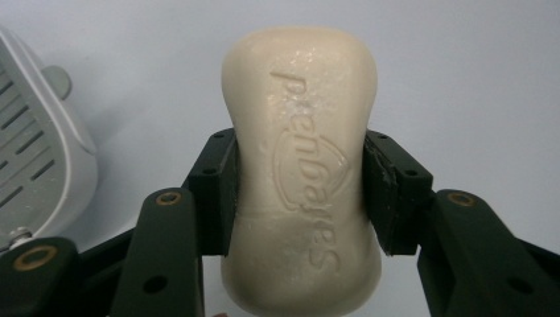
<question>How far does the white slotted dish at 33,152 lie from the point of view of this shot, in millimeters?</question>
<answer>145 millimeters.</answer>
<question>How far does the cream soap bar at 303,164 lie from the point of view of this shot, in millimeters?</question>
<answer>77 millimeters.</answer>
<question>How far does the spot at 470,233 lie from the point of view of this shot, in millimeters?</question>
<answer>59 millimeters.</answer>
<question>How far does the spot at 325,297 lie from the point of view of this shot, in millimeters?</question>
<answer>77 millimeters.</answer>
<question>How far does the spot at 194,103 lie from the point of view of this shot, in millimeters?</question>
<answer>196 millimeters.</answer>
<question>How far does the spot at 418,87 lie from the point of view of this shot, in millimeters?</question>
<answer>213 millimeters.</answer>
